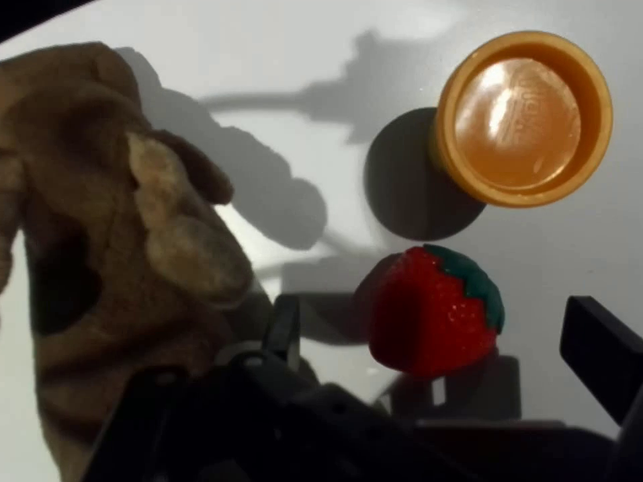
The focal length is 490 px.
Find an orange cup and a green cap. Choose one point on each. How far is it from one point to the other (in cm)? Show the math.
Orange cup: at (519, 124), depth ~ 15.0 cm
Green cap: at (482, 286), depth ~ 16.7 cm
Difference across the image ~ 5.1 cm
Depth difference = 16.7 - 15.0 = 1.7 cm
Distance = sqrt(difference across the image**2 + depth difference**2) = sqrt(5.1**2 + 1.7**2) = 5.4 cm
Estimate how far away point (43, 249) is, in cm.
14.3
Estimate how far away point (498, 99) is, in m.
0.149
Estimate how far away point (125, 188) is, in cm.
14.5
